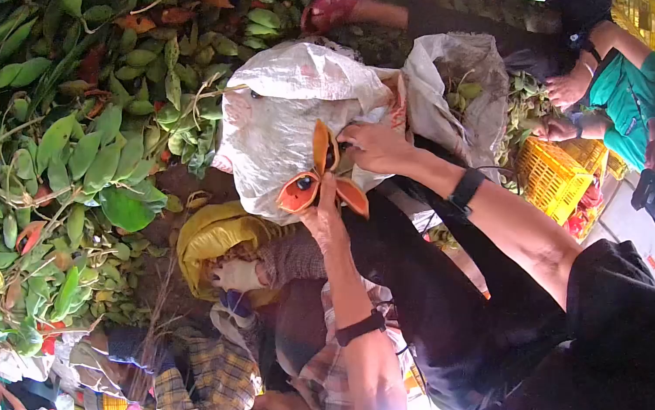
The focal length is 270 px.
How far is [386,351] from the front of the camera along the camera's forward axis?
0.314 m

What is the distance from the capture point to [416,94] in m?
0.407

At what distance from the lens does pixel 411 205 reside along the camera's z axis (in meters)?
0.617

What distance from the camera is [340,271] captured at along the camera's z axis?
1.202 ft

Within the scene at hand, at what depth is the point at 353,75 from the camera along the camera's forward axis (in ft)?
1.247

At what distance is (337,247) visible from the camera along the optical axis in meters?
0.373

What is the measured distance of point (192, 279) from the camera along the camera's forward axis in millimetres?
790

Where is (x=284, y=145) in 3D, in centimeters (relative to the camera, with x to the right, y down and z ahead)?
(-7.1, -10.0, 44.1)

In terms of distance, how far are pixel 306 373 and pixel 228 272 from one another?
0.338 metres

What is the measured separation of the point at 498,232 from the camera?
0.884 feet

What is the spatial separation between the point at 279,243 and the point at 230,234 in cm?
12.3

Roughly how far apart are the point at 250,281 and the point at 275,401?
29.7 cm

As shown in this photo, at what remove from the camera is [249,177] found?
458 mm

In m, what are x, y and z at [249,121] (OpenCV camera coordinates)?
(-0.140, -0.155, 0.458)

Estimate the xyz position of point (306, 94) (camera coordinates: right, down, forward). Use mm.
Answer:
(-34, -181, 411)
